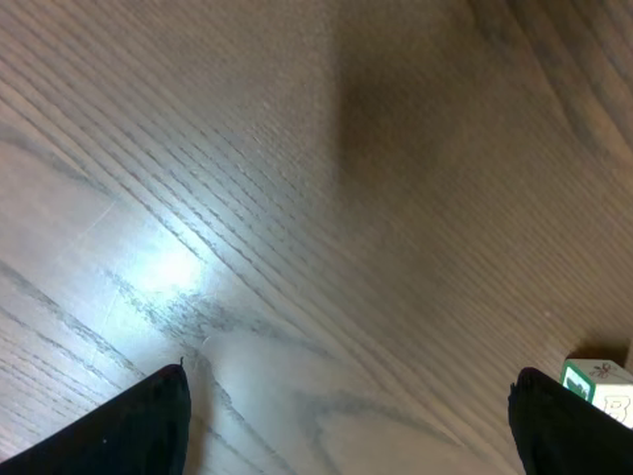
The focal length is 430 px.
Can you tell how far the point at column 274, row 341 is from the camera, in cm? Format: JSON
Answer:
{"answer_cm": 24.3}
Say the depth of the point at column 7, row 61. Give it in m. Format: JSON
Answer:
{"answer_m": 0.206}
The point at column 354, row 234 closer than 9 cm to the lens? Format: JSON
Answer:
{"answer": false}
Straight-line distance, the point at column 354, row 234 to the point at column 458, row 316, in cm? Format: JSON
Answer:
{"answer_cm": 7.9}
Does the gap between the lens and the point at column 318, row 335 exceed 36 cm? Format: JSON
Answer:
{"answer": false}
